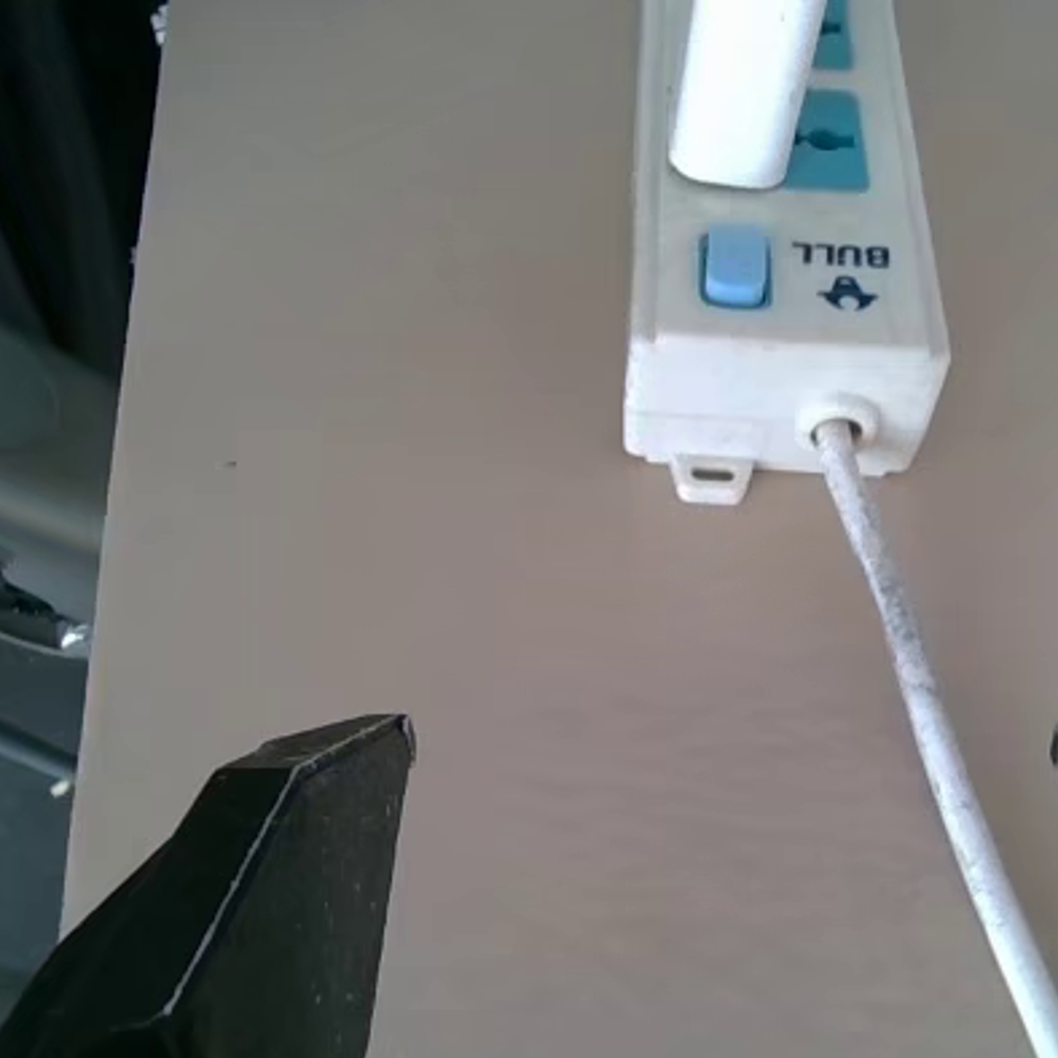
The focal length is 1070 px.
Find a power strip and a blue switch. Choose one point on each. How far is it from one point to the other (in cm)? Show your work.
Power strip: at (788, 315), depth ≈ 20.3 cm
Blue switch: at (734, 248), depth ≈ 20.5 cm
Offset across the image ≈ 1.7 cm
Depth offset = 20.5 - 20.3 = 0.2 cm
Total distance = √(offset across the image² + depth offset²) = √(1.7² + 0.2²) = 1.7 cm
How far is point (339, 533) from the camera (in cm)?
22.0
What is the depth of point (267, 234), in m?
0.26
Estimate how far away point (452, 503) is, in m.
0.23
